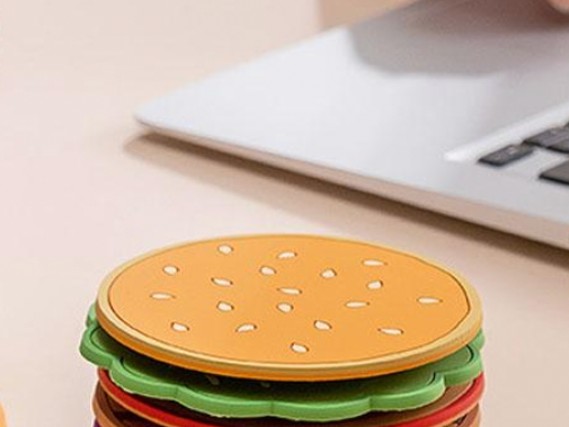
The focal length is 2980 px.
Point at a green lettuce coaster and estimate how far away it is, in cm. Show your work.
Pixel: (277, 393)
Edge pixels: (80, 353), (471, 379)
Size in pixels = sqrt((471 - 80)**2 + (379 - 353)**2) = 392 px
Physical size ~ 10.0 cm
Depth = focal length * physical size / size in pixels = 2980 * 10.0 / 392 = 76.0 cm
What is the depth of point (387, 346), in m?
0.761
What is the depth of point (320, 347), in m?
0.763
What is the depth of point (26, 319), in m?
0.951
